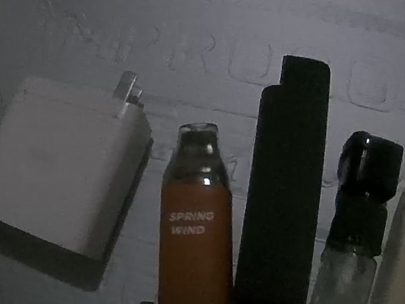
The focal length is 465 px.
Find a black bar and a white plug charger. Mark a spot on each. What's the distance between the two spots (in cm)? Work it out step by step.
Black bar: at (286, 189), depth ≈ 15.5 cm
White plug charger: at (67, 184), depth ≈ 15.8 cm
Offset in the image plane ≈ 7.6 cm
Depth offset = 15.8 − 15.5 = 0.3 cm
Total distance = √(offset in the image plane² + depth offset²) = √(7.6² + 0.3²) = 7.6 cm
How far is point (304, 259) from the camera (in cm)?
15.0
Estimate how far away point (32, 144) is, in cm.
16.3
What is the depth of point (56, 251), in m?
0.182
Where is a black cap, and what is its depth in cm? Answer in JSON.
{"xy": [358, 224], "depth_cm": 15.3}
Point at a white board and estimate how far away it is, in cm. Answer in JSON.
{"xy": [259, 3], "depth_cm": 19.7}
